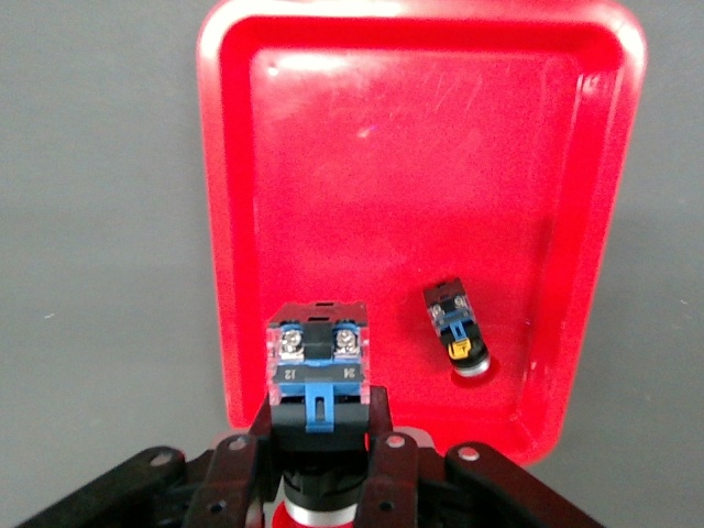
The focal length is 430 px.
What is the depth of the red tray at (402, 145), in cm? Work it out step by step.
Real size ≈ 26.3 cm
Edges: (212, 231), (606, 231)
Apparent size = 606 - 212 = 394 px
Depth = focal length * real size / apparent size = 430 * 26.3 / 394 = 28.7 cm
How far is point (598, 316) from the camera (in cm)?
32.8
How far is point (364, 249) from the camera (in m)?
0.320
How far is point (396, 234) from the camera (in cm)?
31.5
